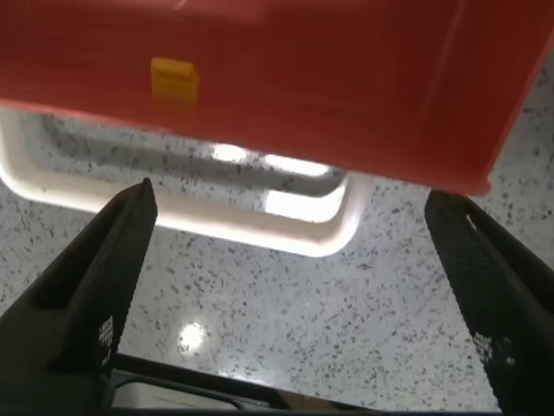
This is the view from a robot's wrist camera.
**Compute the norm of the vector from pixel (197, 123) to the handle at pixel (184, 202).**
3 inches

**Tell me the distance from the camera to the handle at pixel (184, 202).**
7 inches

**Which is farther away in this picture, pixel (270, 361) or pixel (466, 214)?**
Pixel (270, 361)

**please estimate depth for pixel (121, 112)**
4 inches

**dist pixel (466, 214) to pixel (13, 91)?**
5 inches

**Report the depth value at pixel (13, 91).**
4 inches

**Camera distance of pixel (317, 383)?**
9 inches

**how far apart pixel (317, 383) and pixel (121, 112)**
8 inches

